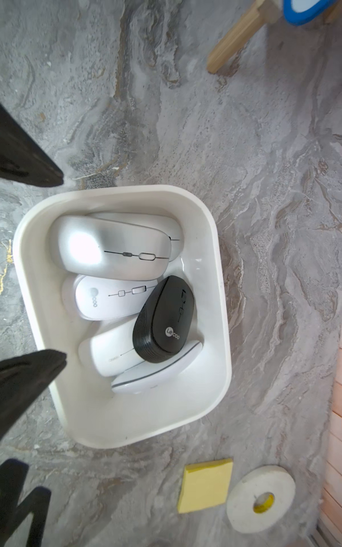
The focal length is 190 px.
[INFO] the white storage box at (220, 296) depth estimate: 19.8 cm
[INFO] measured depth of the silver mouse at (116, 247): 18.9 cm
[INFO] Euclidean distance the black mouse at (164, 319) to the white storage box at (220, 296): 5.9 cm
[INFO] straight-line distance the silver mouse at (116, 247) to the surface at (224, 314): 12.4 cm
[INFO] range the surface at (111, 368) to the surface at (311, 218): 32.8 cm
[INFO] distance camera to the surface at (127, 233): 18.9 cm
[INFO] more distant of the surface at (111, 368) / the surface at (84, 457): The surface at (84, 457)
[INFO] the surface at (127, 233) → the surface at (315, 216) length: 26.7 cm
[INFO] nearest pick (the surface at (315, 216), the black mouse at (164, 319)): The black mouse at (164, 319)
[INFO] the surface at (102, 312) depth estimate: 20.2 cm
